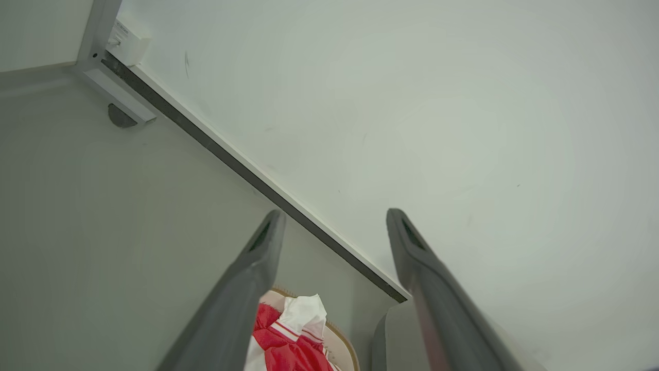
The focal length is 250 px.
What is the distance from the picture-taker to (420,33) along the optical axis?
1.809 feet

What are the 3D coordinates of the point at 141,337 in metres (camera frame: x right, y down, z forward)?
(-0.314, 0.235, 0.403)

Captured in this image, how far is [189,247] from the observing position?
554 mm

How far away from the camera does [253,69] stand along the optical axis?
2.094 feet

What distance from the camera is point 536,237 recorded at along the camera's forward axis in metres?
0.785

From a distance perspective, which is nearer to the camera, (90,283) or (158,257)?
(90,283)

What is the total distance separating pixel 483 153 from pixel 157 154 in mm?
858

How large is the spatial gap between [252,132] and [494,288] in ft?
3.341

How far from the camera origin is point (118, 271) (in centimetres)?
43.6

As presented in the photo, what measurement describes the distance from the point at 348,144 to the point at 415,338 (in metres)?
0.534

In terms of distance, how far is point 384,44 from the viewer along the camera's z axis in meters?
0.572

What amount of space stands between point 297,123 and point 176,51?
359 millimetres

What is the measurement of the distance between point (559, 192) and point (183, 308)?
989 mm

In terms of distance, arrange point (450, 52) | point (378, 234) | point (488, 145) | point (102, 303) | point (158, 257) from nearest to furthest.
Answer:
point (102, 303), point (158, 257), point (450, 52), point (488, 145), point (378, 234)

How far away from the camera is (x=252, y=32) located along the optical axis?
594 mm

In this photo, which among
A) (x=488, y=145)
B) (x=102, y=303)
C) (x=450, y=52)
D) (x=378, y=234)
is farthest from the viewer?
(x=378, y=234)

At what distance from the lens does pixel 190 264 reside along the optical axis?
1.754ft

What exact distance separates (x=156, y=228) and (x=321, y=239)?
512 millimetres

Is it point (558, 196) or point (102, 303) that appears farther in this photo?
point (558, 196)

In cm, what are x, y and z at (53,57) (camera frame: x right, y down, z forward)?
(-55.0, -27.5, 46.2)

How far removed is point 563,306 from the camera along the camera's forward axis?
3.042 feet

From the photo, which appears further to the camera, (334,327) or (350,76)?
(350,76)

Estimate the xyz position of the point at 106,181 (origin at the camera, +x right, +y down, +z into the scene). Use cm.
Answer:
(-46.6, -3.0, 50.8)
